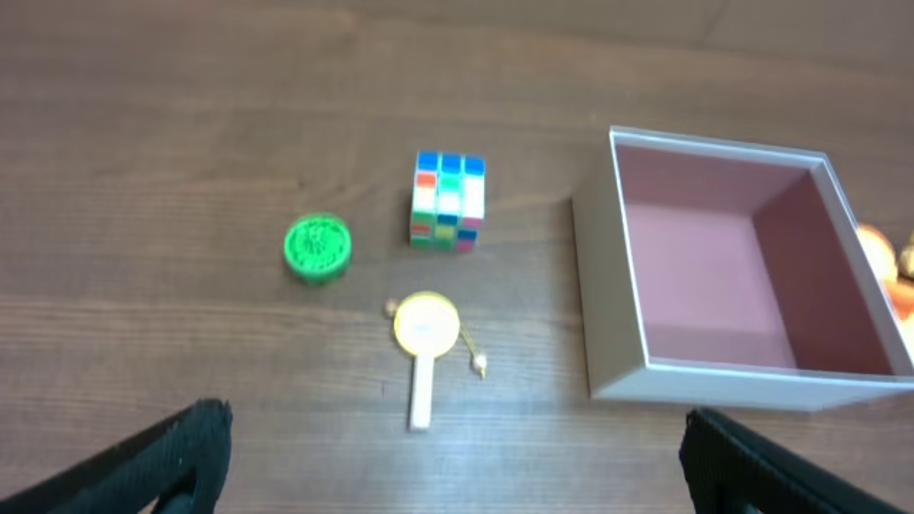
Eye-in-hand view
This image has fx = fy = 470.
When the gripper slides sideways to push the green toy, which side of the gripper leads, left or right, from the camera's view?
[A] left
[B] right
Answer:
A
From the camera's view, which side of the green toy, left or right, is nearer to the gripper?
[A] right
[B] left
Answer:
A
